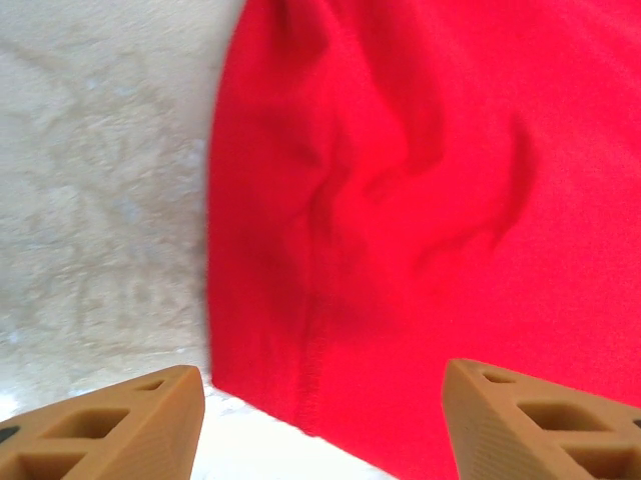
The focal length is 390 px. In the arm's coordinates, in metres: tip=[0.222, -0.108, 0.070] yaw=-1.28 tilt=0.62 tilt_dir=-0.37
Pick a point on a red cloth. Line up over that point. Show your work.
Red cloth: pixel (422, 200)
Spot straight below the gripper: (258, 332)
Error right in the image ≈ 0.069 m
Error up in the image ≈ 0.052 m
Image right, in the arm's axes = (cos(yaw), sin(yaw)) = (cos(-1.28), sin(-1.28)) = (0.287, -0.958)
Image up, in the arm's axes = (-sin(yaw), cos(yaw)) = (0.958, 0.287)
Move = error right · image right + error up · image up = 0.069 · (0.287, -0.958) + 0.052 · (0.958, 0.287) = (0.070, -0.051) m
Target = tip + move = (0.222, -0.108) + (0.070, -0.051) = (0.292, -0.159) m
Distance to move = √(0.070² + (-0.051)²) = 0.087 m
Lined up to begin with (within 0.02 m)? 0.087 ≥ 0.02, so no
